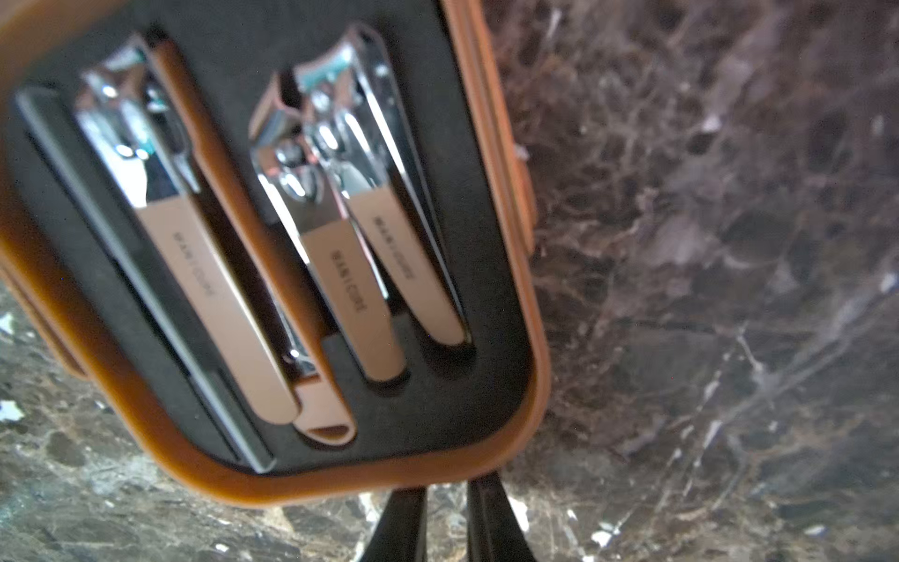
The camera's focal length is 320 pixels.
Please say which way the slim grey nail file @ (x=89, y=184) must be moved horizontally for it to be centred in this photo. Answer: Right.
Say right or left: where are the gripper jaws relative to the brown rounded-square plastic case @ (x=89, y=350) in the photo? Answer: Right.
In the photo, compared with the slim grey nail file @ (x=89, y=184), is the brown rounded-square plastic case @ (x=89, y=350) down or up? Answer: Down.
